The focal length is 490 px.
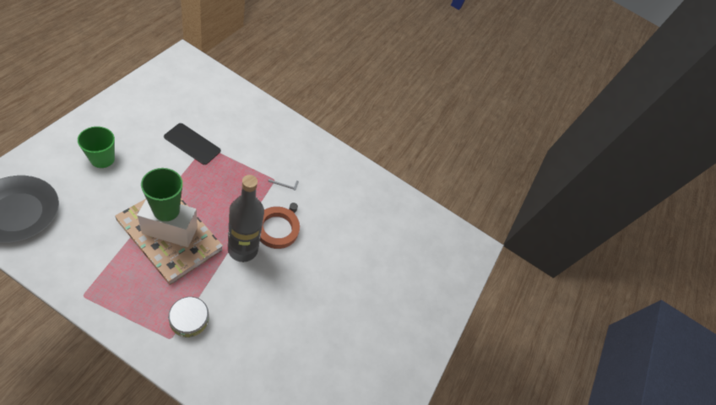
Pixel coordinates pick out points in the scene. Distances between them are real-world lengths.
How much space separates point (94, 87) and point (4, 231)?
1.68 meters

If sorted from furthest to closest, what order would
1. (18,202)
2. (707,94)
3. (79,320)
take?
(707,94), (18,202), (79,320)

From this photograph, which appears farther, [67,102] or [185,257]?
[67,102]

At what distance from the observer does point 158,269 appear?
1123mm

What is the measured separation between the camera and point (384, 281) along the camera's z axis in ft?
4.16

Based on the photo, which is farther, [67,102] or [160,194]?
[67,102]

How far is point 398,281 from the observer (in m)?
1.28

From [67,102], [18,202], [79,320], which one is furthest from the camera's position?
[67,102]

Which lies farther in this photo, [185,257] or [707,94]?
[707,94]

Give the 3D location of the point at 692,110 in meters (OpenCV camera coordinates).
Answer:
(1.147, -0.317, 1.663)

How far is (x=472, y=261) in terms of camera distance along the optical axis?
4.491ft

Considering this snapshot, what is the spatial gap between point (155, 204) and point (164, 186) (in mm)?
75

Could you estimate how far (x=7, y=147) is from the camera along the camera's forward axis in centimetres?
223.8

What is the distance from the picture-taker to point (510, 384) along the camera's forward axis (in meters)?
2.21

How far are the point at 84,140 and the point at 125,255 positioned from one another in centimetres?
31.8

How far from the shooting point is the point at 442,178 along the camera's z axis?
9.106 ft

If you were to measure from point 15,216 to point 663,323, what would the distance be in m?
2.42

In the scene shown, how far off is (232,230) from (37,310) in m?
1.32

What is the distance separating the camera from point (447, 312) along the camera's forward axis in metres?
1.26

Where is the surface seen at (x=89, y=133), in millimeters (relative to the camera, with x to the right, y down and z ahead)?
(-672, -172, 1217)

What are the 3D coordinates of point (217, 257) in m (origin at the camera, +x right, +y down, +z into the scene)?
(-0.345, 0.136, 1.192)

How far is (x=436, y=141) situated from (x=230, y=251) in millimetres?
1971

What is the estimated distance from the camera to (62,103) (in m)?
2.44
